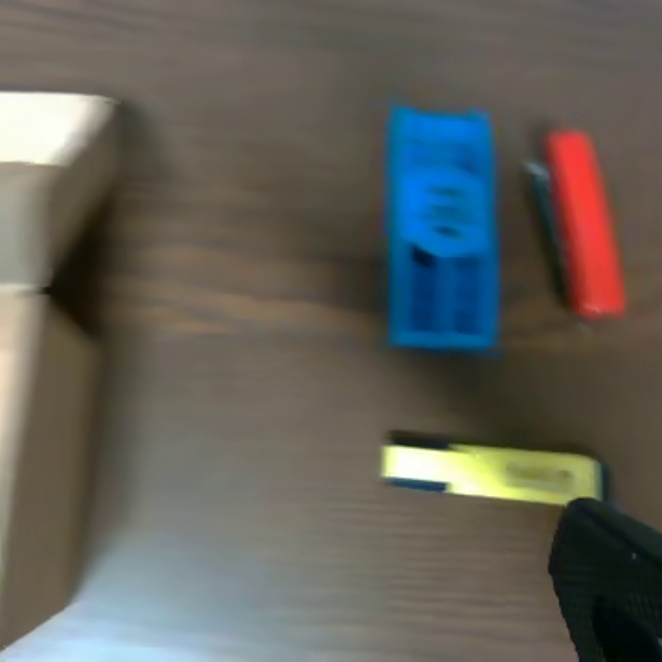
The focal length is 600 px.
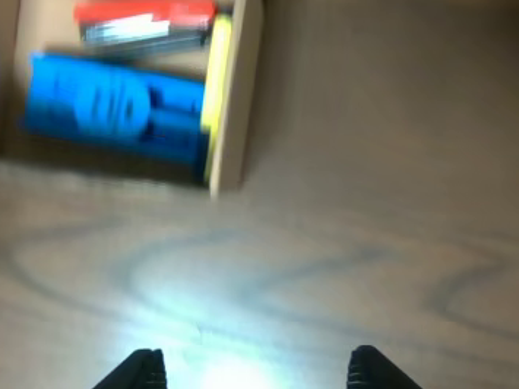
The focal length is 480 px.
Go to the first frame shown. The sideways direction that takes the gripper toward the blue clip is right.
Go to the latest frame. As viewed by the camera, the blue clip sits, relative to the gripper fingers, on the left.
